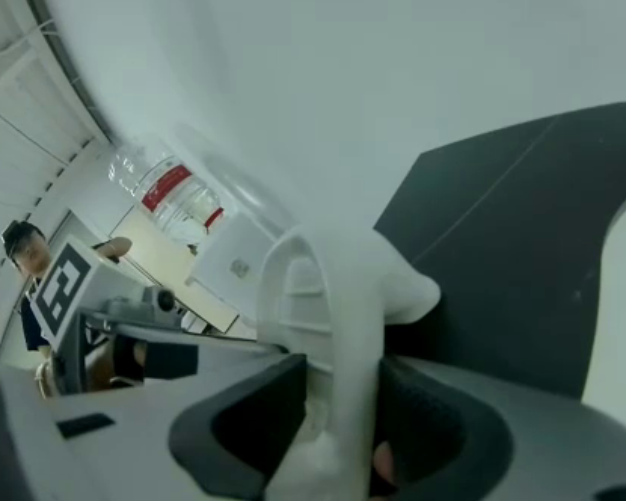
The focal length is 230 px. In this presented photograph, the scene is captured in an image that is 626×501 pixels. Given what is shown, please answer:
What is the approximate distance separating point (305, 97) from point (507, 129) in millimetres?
266

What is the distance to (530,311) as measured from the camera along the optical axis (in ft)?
0.25

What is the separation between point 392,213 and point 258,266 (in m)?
0.65

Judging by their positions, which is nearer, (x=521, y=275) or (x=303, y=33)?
(x=521, y=275)

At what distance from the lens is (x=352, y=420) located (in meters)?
0.09

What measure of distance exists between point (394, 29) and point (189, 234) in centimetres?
83.2

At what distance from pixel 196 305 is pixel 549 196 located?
2.96m

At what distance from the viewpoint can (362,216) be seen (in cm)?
47.3

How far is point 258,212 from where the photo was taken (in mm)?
895

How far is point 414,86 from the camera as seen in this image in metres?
0.19

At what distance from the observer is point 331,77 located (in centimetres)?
24.2

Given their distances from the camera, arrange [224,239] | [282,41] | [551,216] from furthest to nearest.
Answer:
[224,239]
[282,41]
[551,216]

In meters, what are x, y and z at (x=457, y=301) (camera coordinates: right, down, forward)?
(0.080, 0.029, 0.111)

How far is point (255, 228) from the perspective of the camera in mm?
808

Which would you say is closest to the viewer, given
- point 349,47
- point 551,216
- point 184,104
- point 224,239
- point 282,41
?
point 551,216

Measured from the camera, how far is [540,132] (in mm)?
120

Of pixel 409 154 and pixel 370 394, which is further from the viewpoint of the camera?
pixel 409 154

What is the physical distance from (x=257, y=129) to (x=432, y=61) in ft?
1.22

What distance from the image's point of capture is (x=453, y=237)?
0.14m

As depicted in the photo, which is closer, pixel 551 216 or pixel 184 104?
pixel 551 216

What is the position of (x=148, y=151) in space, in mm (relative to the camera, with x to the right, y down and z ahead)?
(-625, -358, 727)

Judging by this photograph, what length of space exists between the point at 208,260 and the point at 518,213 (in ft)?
2.64

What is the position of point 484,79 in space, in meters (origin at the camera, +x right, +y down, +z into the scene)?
(0.150, -0.153, 0.137)
